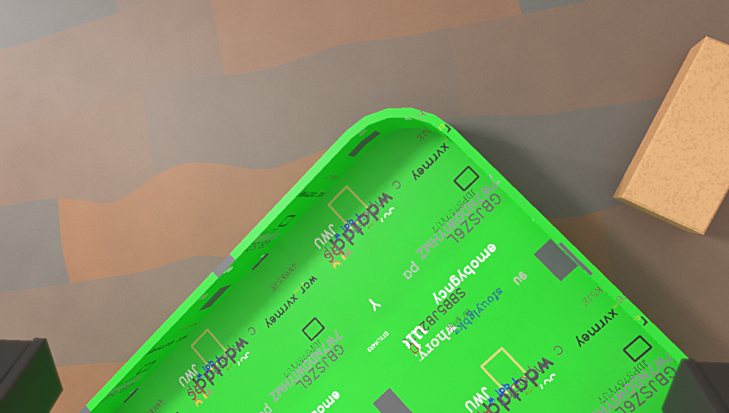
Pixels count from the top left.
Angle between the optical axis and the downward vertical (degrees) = 13
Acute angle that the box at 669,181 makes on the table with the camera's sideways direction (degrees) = 64
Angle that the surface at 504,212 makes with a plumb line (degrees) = 90
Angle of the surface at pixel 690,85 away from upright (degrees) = 90
